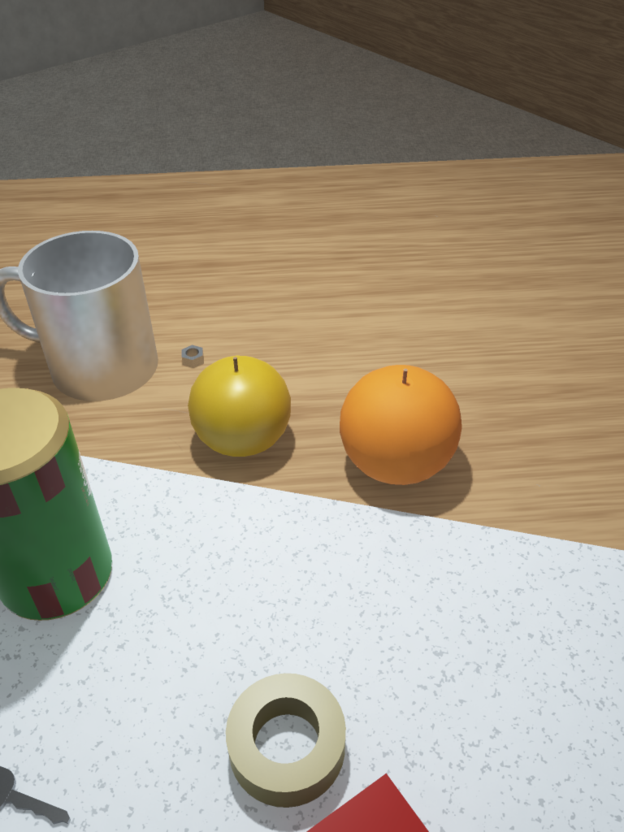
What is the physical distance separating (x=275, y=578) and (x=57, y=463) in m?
0.149

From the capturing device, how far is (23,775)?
373 mm

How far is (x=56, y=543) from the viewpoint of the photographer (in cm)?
39.2

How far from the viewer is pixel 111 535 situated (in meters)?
0.476

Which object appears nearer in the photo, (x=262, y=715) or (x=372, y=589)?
(x=262, y=715)

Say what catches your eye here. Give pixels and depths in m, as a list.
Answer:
- can (46, 512): 0.376 m
- mug (89, 324): 0.518 m

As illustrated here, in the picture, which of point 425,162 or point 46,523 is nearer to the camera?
point 46,523

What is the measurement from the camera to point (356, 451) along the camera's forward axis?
475mm

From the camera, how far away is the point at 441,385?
0.477 meters

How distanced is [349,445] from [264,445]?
59mm

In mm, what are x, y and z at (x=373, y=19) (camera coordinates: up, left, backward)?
(1844, -286, -3597)

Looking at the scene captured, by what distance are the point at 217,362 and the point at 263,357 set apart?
9.9 cm

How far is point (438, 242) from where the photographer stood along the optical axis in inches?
28.24

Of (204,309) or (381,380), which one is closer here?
(381,380)

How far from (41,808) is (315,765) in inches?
5.10

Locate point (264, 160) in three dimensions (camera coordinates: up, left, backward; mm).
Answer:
(955, 178, -2887)

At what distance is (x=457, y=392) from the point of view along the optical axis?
0.569 meters

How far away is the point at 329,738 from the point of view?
365 millimetres
